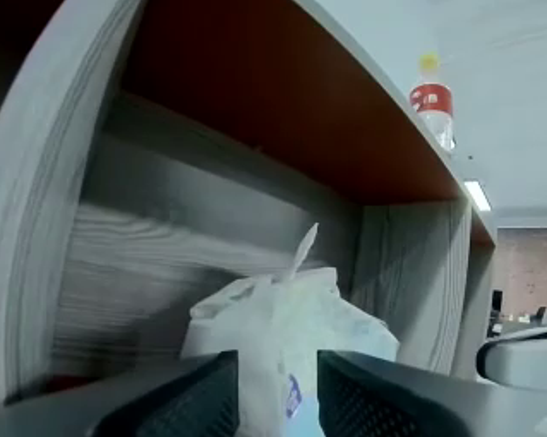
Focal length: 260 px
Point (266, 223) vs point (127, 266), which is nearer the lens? point (127, 266)
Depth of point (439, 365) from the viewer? ~20.5cm
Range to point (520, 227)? ~345.7cm
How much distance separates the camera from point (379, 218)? ~30.8cm
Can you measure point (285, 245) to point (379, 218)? ~13.7cm
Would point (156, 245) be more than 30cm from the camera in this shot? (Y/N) N
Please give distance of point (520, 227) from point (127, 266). ~548.5cm
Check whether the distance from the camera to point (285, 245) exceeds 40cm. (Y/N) N
